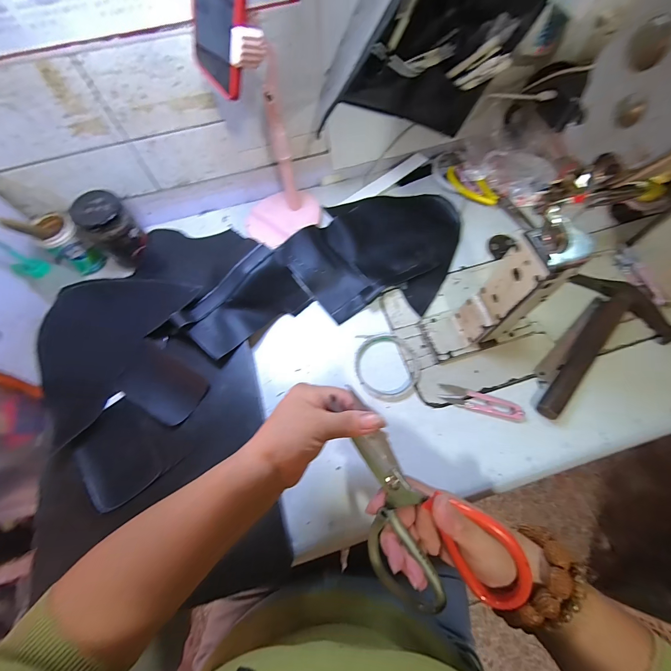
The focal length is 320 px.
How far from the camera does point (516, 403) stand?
1.309 ft

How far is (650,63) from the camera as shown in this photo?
0.16m

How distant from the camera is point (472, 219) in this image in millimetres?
518

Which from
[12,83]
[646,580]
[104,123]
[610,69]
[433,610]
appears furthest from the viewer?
[646,580]

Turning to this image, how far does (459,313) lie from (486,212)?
0.673ft

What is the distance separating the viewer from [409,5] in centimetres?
36.7

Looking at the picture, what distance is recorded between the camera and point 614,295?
44.6 cm

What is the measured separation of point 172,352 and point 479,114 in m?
0.60

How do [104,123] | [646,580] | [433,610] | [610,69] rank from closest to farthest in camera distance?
[610,69] < [433,610] < [104,123] < [646,580]

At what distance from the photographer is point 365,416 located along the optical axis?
258 millimetres

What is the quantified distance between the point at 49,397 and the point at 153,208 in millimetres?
317

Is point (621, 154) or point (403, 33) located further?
point (403, 33)

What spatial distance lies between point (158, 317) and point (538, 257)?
43.1 cm

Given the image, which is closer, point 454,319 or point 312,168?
point 454,319

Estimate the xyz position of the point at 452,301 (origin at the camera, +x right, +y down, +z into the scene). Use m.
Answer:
(0.168, -0.049, 0.456)

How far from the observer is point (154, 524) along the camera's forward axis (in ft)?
0.78

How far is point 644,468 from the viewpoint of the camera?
1020 mm

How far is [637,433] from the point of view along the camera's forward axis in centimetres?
39.7

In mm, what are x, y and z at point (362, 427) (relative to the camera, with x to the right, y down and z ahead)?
(22, 74, 255)

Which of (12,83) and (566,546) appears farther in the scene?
(566,546)

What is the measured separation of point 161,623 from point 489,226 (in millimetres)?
602

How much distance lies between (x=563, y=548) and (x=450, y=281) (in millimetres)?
1043

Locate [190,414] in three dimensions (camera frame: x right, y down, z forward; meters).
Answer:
(-0.174, 0.095, 0.380)
